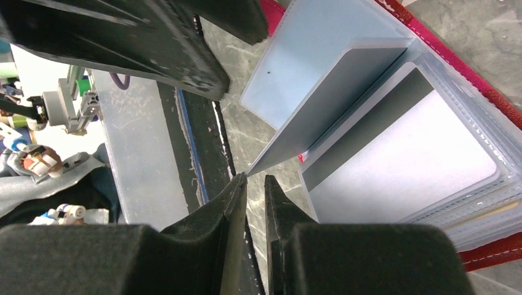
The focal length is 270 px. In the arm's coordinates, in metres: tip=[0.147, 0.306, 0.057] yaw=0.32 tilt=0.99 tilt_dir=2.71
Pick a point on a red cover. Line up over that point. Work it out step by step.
Red cover: at (501, 251)
Going straight down, the gripper lands at: (296, 166)
Gap right in the picture: about 0.102 m
Gap up in the picture: about -0.015 m
Picture right, in the arm's axes = (cos(yaw), sin(yaw)) = (cos(0.32), sin(0.32)) = (0.949, 0.315)
Picture up, in the arm's axes = (-sin(yaw), cos(yaw)) = (-0.315, 0.949)
Move = gap right * picture right + gap up * picture up = 0.102 * (0.949, 0.315) + (-0.015) * (-0.315, 0.949) = (0.102, 0.018) m
Goal = tip + move = (0.147, 0.306) + (0.102, 0.018) = (0.249, 0.324) m
Length of the move = sqrt(0.102^2 + 0.018^2) = 0.104 m
Lined up to begin with (within 0.02 m)? 0.104 >= 0.02, so no
